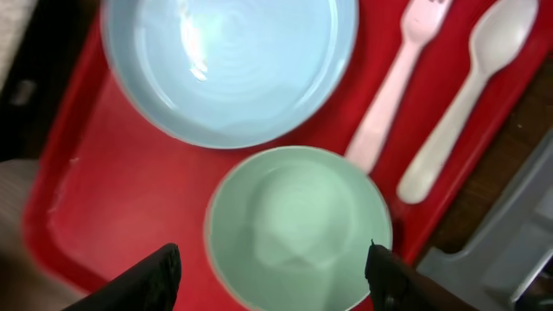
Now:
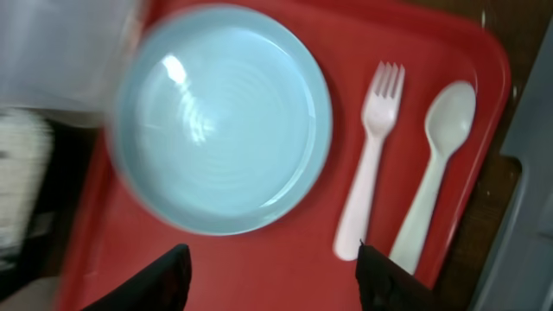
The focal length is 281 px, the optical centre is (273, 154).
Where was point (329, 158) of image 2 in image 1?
[355, 63]
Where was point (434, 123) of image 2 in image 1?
[482, 35]
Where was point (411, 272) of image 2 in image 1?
[421, 197]
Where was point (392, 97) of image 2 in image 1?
[441, 1]
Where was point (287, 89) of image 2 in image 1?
out of view
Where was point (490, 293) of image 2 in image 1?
[506, 219]
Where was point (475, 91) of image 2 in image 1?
[541, 3]
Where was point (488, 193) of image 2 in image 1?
[522, 124]
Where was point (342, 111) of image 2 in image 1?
[380, 9]
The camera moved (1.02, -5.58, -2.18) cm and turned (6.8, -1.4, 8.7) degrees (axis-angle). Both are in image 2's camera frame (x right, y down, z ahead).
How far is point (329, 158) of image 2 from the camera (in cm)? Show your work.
In image 1: (355, 63)
Lens distortion: small
With the camera's turn undone = (355, 63) rotated by (-6.8, 1.4, -8.7) degrees = (348, 87)
Shift in y = 87 − 158 = -71 px
Pixels from centre = 87 − 154 = -67 px
Depth = (focal length × move down − pixels from centre × move ahead) ÷ shift = (281 × (-5.58) − (-67) × (-2.18)) ÷ (-71) = (-1567.98 − 146.06) ÷ (-71) = -1714.04 ÷ (-71) = 24.1 cm
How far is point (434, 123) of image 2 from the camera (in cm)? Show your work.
In image 1: (482, 35)
Lens distortion: small
With the camera's turn undone = (482, 35) rotated by (-6.8, 1.4, -8.7) degrees = (465, 42)
Shift in y = 42 − 123 = -81 px
Pixels from centre = 42 − 154 = -112 px
Depth = (focal length × move down − pixels from centre × move ahead) ÷ shift = (281 × (-5.58) − (-112) × (-2.18)) ÷ (-81) = (-1567.98 − 244.16) ÷ (-81) = -1812.14 ÷ (-81) = 22.4 cm
